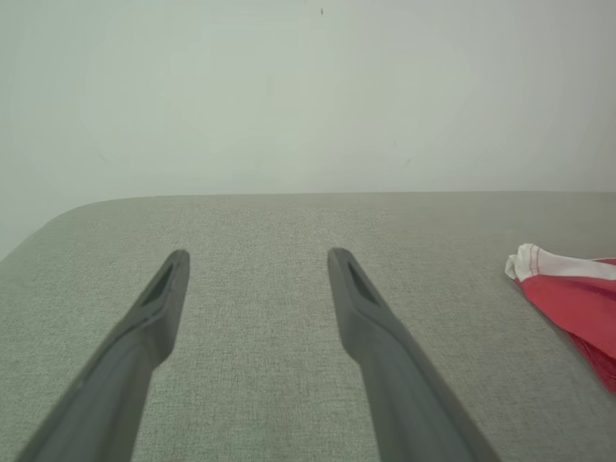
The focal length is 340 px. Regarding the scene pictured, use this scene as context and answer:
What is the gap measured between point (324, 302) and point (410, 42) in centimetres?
52.9

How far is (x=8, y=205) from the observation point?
0.622 meters

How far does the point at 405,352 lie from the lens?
76mm

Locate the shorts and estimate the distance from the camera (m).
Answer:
(610, 312), 0.257 m

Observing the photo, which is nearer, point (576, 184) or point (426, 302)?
point (426, 302)

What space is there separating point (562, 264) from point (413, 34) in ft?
1.577

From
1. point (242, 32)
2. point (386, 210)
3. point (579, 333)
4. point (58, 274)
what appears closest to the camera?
point (579, 333)

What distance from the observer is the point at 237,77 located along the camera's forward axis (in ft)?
1.962

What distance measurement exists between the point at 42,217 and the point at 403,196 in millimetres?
711

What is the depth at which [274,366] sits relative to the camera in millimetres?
231

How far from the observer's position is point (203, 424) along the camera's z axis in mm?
194

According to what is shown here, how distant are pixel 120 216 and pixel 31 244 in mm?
112

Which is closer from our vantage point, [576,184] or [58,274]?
[58,274]

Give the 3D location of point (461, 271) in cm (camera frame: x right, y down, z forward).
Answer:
(14.1, 3.8, 33.6)

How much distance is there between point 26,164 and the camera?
1.957ft

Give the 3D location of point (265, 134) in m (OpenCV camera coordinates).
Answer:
(-0.081, -0.183, 0.648)

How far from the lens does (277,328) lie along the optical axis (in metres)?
0.259

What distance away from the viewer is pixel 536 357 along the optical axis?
257 millimetres
